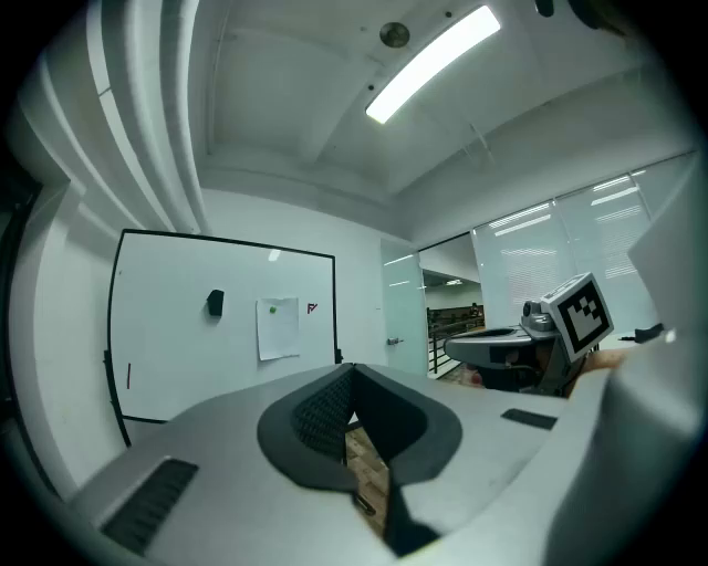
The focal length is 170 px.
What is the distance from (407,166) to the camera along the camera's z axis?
230.7cm

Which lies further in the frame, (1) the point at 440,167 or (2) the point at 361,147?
(1) the point at 440,167

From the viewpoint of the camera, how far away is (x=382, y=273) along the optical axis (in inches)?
90.17

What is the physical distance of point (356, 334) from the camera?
6.033 ft

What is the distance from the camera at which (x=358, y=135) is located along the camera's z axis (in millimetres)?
1759

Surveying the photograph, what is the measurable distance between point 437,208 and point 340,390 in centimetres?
309.7

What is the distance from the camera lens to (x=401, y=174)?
2.469 metres

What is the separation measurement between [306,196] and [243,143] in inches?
43.39

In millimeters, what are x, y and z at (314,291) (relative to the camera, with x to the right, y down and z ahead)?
(-233, 48, 947)

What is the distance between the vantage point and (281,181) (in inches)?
69.09

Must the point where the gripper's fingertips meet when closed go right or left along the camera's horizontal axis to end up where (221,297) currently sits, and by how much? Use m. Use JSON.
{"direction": "left", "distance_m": 0.596}

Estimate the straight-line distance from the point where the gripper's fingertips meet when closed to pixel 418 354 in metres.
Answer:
2.718

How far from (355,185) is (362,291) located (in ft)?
5.787

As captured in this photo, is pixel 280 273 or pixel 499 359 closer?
pixel 499 359

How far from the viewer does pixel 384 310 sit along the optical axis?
7.117 feet

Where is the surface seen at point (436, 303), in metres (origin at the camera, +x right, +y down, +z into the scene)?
(1.465, 0.369, 2.824)

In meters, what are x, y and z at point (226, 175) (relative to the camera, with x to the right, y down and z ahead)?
(-1.394, -1.171, 1.350)

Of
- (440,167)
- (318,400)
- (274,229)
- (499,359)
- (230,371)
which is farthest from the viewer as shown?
(440,167)

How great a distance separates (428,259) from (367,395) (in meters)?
3.113

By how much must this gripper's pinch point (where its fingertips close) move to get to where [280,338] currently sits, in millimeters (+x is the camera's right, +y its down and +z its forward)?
(-388, 231, 675)

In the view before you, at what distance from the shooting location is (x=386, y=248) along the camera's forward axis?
2470mm

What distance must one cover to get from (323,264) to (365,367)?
3.092ft

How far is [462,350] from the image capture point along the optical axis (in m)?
0.168

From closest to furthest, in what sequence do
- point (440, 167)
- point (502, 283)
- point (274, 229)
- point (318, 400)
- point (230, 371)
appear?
point (318, 400)
point (230, 371)
point (274, 229)
point (502, 283)
point (440, 167)

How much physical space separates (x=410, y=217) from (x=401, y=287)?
1.432 m

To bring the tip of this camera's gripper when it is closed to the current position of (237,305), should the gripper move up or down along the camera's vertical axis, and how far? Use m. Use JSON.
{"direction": "down", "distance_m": 0.053}

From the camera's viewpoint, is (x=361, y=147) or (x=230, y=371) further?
(x=361, y=147)
